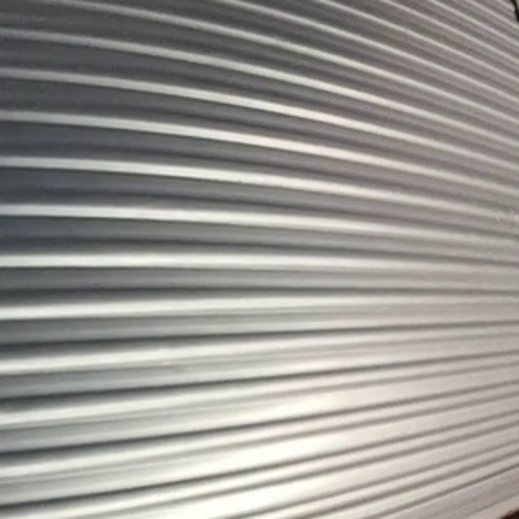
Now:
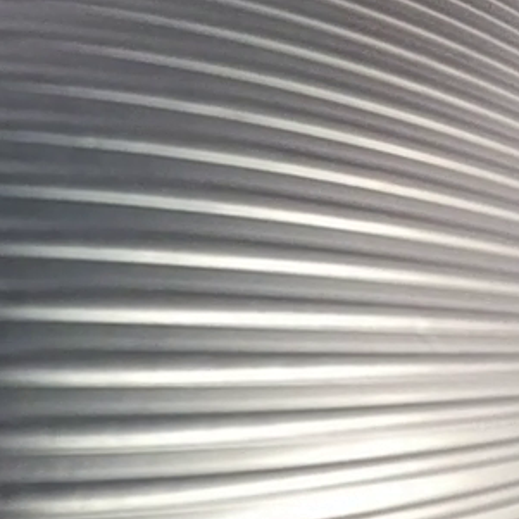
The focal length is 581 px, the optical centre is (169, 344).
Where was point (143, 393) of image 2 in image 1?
out of view
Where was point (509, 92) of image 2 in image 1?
[326, 86]
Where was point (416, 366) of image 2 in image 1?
[164, 400]
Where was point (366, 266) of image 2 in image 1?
[106, 305]
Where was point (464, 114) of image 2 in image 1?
[257, 120]
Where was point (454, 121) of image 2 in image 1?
[241, 130]
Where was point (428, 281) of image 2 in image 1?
[183, 312]
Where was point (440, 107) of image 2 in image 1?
[224, 117]
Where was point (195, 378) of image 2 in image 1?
out of view
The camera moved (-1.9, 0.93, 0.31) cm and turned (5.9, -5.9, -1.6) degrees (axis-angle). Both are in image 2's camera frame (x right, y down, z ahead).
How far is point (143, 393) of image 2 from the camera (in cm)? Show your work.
Match in image 1: out of view, so can't triangulate
Depth ≈ 4.4 cm
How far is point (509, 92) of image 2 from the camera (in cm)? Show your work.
Match in image 1: (326, 86)
Lens distortion: too large to triangulate
Depth ≈ 6.7 cm
